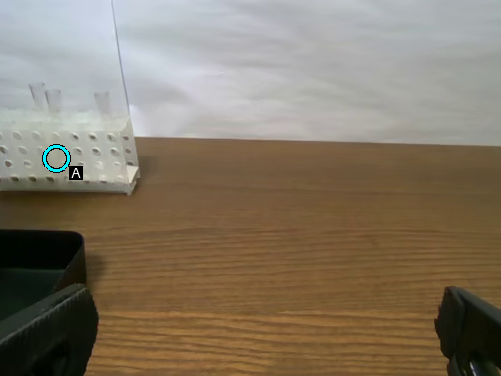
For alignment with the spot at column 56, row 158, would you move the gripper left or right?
left

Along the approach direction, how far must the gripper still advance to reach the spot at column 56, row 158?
about 308mm

